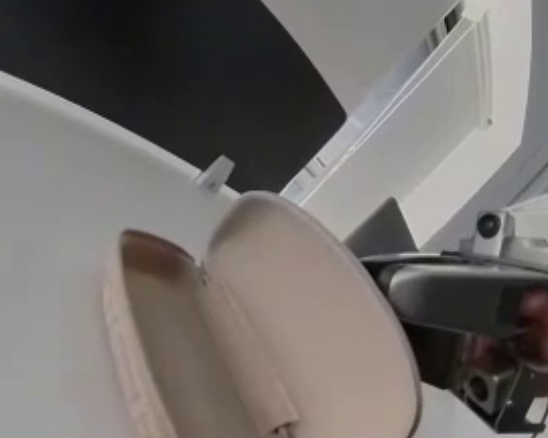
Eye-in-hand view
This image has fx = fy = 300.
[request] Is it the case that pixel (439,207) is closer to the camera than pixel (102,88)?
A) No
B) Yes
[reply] A
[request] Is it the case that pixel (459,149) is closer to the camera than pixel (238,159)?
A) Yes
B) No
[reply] B
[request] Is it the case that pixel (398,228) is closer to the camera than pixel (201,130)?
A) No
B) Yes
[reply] A
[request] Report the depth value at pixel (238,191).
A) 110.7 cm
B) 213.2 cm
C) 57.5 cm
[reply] C
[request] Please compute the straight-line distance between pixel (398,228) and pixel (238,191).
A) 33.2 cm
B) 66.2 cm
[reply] B
